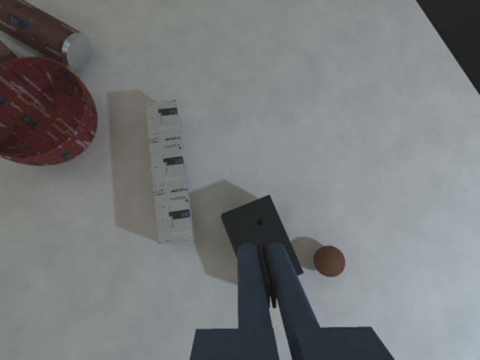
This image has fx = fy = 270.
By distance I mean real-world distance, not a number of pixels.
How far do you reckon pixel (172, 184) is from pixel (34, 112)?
23.0 cm
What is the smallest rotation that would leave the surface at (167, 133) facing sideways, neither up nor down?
90 deg
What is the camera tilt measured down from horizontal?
76 deg
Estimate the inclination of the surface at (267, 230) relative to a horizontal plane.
0 deg
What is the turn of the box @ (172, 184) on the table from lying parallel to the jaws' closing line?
81 deg
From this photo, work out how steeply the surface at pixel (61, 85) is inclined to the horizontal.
69 deg
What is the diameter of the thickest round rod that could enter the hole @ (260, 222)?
0.7 cm
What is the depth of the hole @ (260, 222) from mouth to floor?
0.5 cm
